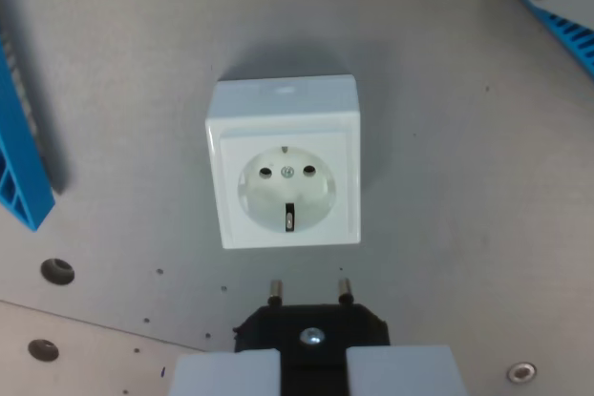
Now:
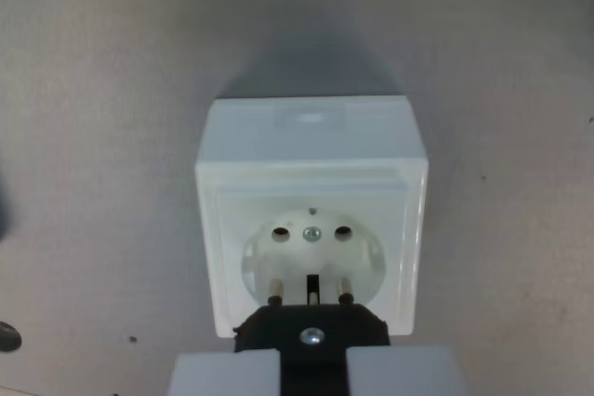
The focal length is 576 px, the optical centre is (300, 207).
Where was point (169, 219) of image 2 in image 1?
[186, 173]
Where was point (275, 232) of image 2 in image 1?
[261, 172]
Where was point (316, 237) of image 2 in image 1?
[290, 174]
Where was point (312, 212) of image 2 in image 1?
[284, 150]
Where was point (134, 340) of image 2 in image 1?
[160, 271]
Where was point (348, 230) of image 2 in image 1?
[312, 169]
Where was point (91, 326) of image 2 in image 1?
[127, 261]
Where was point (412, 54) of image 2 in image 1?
[356, 45]
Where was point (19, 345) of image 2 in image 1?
[72, 279]
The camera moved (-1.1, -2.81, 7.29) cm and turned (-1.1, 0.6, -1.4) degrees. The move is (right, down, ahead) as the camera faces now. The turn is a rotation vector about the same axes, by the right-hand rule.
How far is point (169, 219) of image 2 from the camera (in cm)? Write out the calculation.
Match in image 1: (186, 173)
Lens distortion: small
With the camera's turn undone = (186, 173) rotated by (1.1, -0.6, 1.4) degrees = (181, 159)
Disparity in y = 159 - 219 = -60 px
Pixels from centre = 159 - 207 = -48 px
Depth = (focal length * move down - pixels from centre * move ahead) / disparity = (576 * (-2.81) - (-48) * 7.29) / (-60) = (-1618.56 - (-349.92)) / (-60) = -1268.64 / (-60) = 21.1 cm
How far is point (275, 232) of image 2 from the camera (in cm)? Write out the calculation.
Match in image 1: (261, 172)
Lens distortion: small
With the camera's turn undone = (261, 172) rotated by (1.1, -0.6, 1.4) degrees = (256, 160)
Disparity in y = 160 - 232 = -72 px
Pixels from centre = 160 - 207 = -47 px
Depth = (focal length * move down - pixels from centre * move ahead) / disparity = (576 * (-2.81) - (-47) * 7.29) / (-72) = (-1618.56 - (-342.63)) / (-72) = -1275.93 / (-72) = 17.7 cm
